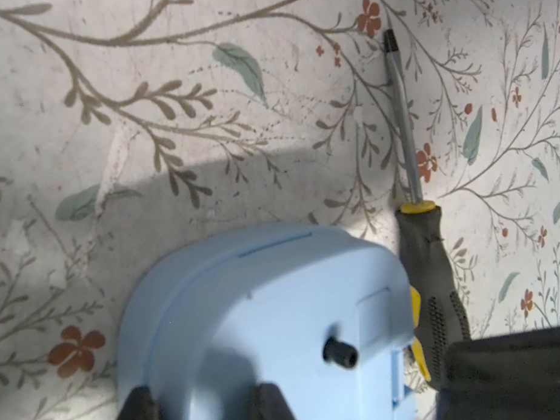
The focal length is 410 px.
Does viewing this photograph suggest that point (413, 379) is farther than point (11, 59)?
Yes

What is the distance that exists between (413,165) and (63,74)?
0.152 m

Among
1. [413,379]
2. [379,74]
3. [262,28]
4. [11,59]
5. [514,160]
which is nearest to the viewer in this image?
[11,59]

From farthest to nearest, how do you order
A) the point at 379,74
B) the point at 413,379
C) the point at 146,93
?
the point at 413,379 > the point at 379,74 > the point at 146,93

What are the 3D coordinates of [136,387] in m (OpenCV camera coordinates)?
(-0.034, 0.039, 0.094)

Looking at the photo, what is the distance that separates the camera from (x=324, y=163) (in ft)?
0.543

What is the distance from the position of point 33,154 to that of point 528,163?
0.306 meters

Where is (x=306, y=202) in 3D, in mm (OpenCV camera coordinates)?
(9, -3, 161)

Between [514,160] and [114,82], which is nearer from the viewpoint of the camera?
[114,82]

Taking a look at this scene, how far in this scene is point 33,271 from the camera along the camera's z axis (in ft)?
0.305

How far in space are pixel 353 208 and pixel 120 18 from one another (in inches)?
4.63

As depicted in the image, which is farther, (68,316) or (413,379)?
(413,379)

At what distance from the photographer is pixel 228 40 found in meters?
0.128

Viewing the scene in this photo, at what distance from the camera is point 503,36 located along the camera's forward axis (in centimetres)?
26.4

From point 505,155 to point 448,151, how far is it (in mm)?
66

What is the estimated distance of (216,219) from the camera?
132 mm

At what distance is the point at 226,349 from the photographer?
90 mm

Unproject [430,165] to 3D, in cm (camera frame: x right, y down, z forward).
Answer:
(7.1, -2.2, 22.1)

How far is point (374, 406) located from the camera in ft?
0.423

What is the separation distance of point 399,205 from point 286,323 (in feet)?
0.388

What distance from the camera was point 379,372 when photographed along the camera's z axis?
130mm

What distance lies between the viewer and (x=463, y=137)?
0.242 meters

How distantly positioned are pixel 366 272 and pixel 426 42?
0.437ft
